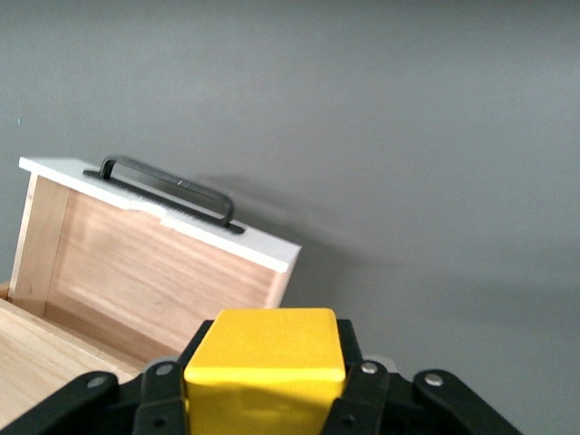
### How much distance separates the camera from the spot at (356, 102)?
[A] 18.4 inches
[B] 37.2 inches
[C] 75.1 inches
[A]

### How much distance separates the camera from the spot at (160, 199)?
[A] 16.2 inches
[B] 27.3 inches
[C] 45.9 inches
[A]

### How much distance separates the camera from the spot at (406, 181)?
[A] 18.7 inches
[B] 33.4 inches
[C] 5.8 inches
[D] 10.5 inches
[A]

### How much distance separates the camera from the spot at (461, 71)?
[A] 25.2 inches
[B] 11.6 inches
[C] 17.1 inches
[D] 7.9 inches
[C]

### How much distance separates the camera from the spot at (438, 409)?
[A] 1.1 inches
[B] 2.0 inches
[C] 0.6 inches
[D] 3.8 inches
[D]

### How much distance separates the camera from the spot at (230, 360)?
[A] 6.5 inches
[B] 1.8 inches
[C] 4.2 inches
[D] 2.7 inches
[C]

